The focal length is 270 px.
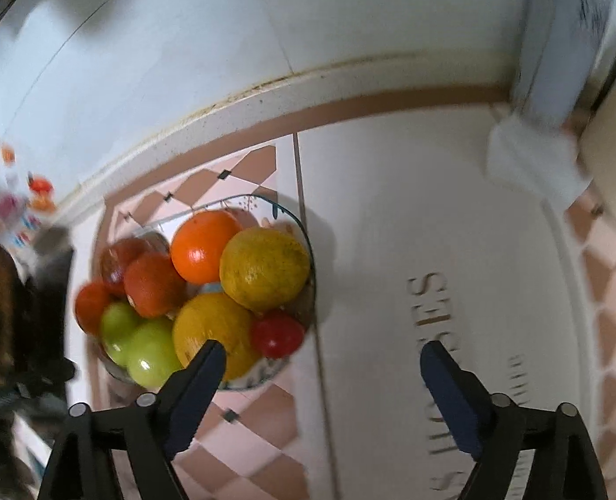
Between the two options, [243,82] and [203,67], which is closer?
[203,67]

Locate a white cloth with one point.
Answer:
[535, 160]

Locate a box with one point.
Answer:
(562, 37)

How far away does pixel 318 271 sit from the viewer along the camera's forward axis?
0.710 feet

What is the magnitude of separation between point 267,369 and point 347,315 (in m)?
0.07

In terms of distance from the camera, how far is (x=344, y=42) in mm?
216

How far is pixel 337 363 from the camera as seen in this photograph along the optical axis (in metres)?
0.19

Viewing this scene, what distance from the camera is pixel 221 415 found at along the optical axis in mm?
196

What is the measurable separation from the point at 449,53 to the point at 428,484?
0.41 meters

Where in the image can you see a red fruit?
[278,334]

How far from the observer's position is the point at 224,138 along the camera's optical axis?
305 mm

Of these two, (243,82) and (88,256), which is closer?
(243,82)

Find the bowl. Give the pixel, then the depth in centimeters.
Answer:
[254, 377], 17.5 centimeters

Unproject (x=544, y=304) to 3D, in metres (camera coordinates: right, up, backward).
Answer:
(0.189, -0.040, -0.153)

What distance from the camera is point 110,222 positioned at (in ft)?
1.09

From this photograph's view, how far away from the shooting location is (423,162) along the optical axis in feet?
0.74

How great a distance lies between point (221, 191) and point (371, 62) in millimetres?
213

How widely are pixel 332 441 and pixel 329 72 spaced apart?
0.34 m

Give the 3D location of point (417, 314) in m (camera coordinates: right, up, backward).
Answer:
(0.080, -0.047, -0.184)

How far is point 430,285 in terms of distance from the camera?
18.8 cm

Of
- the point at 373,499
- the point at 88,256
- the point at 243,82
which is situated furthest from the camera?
the point at 88,256
